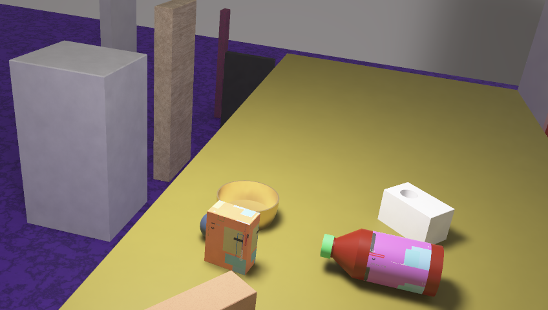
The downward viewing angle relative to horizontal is 25 deg.
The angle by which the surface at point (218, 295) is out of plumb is 90 deg.
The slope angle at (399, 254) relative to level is 38 deg.
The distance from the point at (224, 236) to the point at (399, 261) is 0.21 m.
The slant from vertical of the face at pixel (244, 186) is 4 deg.
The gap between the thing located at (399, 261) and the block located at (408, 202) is 0.06 m.
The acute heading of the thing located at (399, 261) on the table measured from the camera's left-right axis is 14 deg.
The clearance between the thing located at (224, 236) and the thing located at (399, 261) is 0.08 m.
